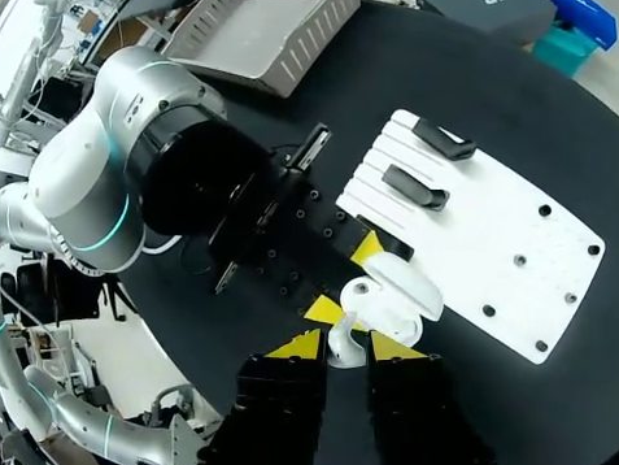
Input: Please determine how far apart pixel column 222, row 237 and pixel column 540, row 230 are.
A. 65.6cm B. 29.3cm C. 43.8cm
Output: B. 29.3cm
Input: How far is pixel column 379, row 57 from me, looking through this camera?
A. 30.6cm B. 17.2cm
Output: A. 30.6cm
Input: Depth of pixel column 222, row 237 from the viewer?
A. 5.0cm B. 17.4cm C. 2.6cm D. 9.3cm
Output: B. 17.4cm
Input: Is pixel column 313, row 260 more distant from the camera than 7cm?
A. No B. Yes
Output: B. Yes
